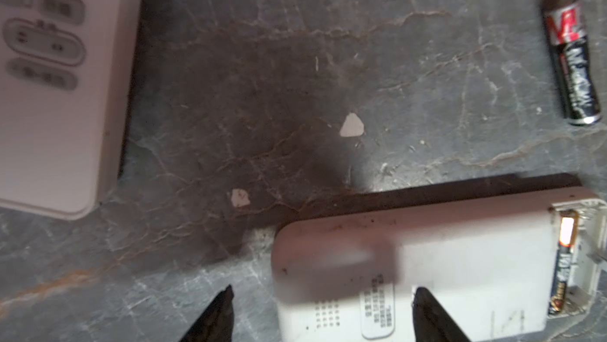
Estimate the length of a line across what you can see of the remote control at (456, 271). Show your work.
Real size ≈ 13.2 cm
Edge pixels: (274, 300), (605, 249)
Size in the image = sqrt((605 - 274)^2 + (300 - 249)^2) = 335 px
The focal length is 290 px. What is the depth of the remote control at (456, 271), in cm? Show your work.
Distance from the camera = focal length * real size / size in the image = 290 * 13.2 / 335 = 11.4 cm
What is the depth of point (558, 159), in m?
0.119
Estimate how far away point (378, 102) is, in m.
0.106
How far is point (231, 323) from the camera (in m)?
0.092
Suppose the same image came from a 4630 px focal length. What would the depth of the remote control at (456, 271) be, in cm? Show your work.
Distance from the camera = focal length * real size / size in the image = 4630 * 13.2 / 335 = 182.4 cm
